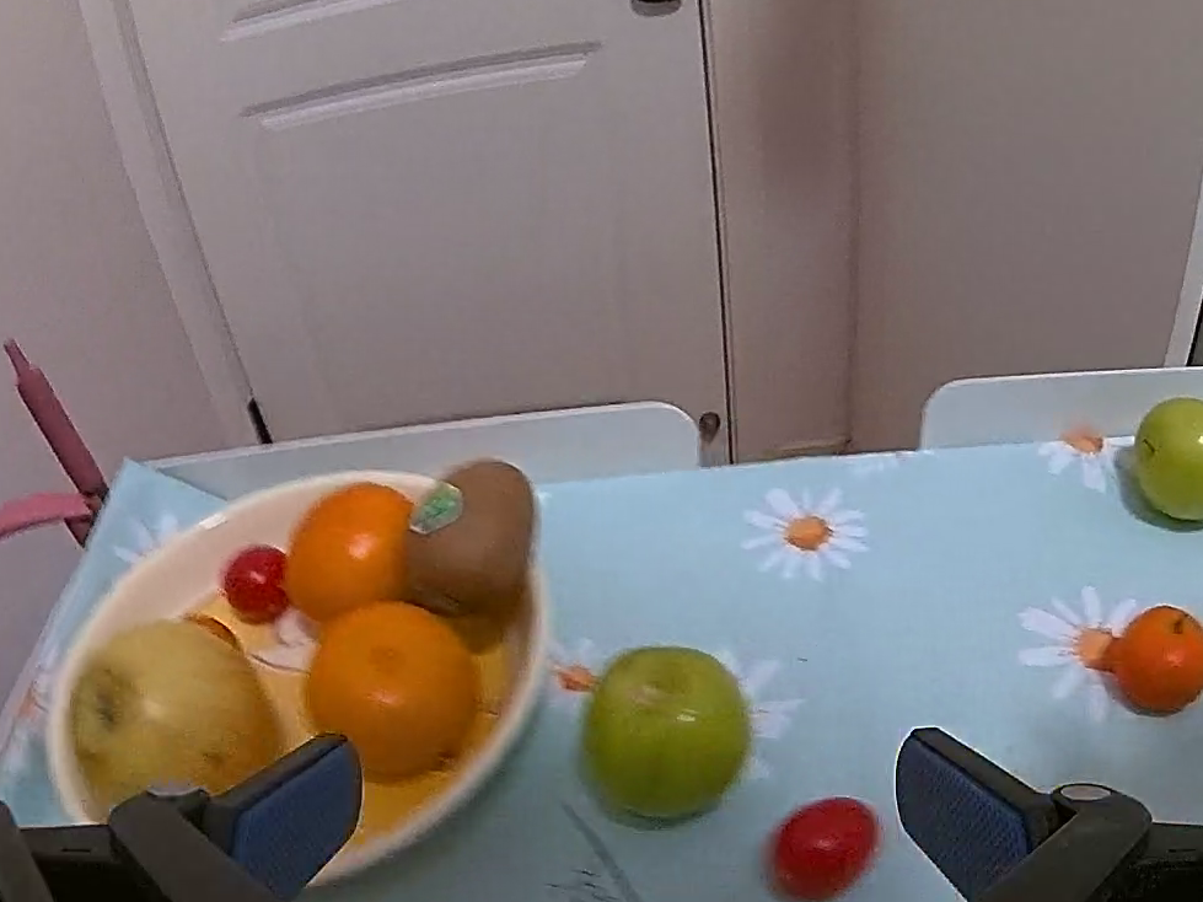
Q: Is the yellow pear's pixel column index in the image lower than the green apple's?
(A) yes (B) no
A: A
Q: In the camera image, the green apple is present on which side of the kiwi: right or left?
(A) right (B) left
A: A
Q: When swapping the kiwi and the red tomato seen at (826, 847), which object travels toward the right of the frame: the red tomato seen at (826, 847) or the kiwi?
(A) the kiwi (B) the red tomato
A: A
Q: If the image is given a quarter turn clockwise, would the yellow pear end up below or above the red tomato seen at (826, 847)?
(A) below (B) above
A: B
